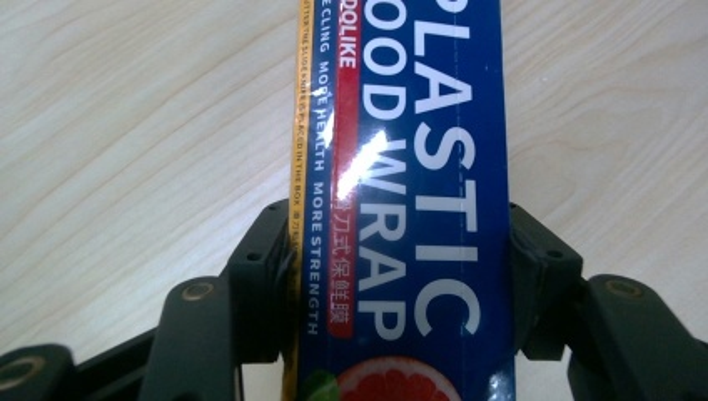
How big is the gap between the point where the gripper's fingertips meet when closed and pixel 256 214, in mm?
65

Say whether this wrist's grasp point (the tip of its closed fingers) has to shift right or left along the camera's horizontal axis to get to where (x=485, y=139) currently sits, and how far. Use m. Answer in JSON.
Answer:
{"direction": "right", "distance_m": 0.021}

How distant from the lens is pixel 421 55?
87 millimetres

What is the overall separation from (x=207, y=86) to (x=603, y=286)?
0.156 m

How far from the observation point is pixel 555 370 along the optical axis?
0.502ft

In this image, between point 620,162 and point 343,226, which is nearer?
point 343,226

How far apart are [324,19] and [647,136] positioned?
15.9 centimetres

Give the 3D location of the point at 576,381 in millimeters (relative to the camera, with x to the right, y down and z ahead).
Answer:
(44, 35, 70)

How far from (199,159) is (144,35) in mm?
60

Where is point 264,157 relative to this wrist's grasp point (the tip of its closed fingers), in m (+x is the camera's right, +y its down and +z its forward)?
(-0.048, -0.026, 0.042)

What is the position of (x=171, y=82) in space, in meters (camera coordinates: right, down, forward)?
(-0.079, -0.051, 0.156)

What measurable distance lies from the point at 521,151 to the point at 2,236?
0.223 metres

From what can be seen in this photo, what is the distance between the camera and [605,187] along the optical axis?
16.0 cm

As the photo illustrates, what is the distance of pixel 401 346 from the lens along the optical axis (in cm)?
7.4

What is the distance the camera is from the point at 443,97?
8.6cm

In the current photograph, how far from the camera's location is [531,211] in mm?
158

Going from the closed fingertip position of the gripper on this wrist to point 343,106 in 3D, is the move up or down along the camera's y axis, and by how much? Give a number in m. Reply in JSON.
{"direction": "up", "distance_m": 0.029}

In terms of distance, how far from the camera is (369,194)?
79 mm

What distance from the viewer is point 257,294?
0.070m

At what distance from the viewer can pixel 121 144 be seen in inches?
6.05

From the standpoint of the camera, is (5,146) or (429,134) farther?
(5,146)

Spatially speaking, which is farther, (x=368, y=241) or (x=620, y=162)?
(x=620, y=162)

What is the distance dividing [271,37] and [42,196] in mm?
118

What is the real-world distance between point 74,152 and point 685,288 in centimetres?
27.2

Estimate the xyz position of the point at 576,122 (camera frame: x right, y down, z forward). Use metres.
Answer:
(0.100, -0.035, 0.161)
